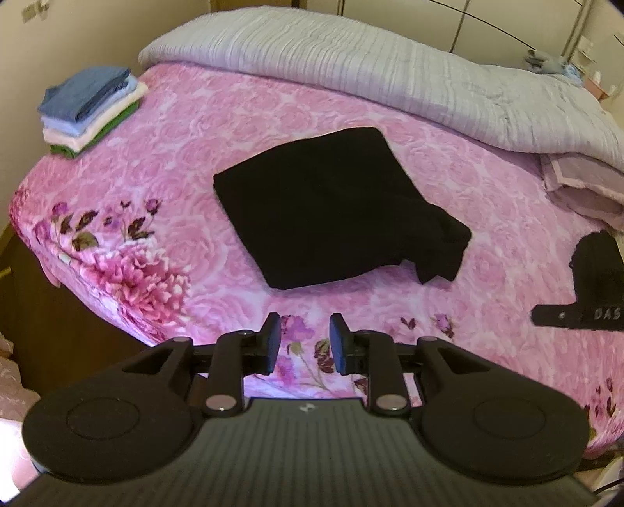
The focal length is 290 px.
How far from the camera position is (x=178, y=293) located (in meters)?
0.47

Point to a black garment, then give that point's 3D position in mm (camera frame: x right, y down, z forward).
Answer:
(332,207), at (52, -85, 575)

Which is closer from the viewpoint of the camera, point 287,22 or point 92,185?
point 92,185

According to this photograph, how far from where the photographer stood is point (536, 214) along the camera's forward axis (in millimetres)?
661

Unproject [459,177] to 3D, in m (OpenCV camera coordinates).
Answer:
(0.419, -0.198, 0.697)

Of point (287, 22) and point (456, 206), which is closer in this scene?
point (456, 206)

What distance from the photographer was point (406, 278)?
1.704 feet

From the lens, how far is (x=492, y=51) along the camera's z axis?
1476 millimetres

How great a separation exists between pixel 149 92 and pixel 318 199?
75.6 centimetres

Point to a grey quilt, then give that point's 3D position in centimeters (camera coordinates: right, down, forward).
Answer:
(371,55), at (22.3, -66.3, 81.1)

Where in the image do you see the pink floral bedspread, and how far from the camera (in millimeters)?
(507, 273), 547 millimeters

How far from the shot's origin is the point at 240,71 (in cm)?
87.7

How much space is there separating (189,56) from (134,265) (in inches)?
33.96

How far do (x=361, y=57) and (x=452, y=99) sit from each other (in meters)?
0.33

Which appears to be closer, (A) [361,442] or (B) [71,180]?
(A) [361,442]

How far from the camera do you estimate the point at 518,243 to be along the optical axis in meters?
0.60

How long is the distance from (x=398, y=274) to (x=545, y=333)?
1.304 ft

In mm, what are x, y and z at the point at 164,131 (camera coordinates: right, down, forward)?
(-397, -332, 697)

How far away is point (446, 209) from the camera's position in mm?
634

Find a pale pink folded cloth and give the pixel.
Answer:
(577,187)

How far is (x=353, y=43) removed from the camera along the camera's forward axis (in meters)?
0.86
